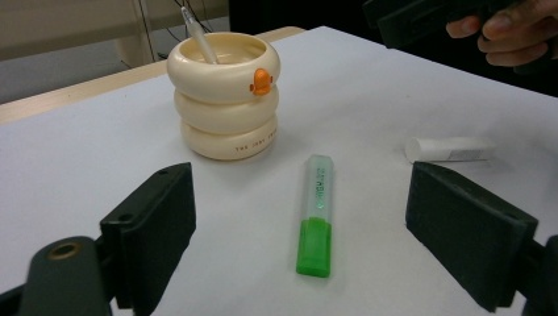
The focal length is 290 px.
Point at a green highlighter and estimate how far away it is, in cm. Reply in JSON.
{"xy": [315, 241], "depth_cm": 21.1}
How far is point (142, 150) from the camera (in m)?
0.299
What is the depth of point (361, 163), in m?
0.299
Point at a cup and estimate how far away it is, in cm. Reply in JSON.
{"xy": [225, 91], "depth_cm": 23.4}
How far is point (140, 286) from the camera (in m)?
0.066
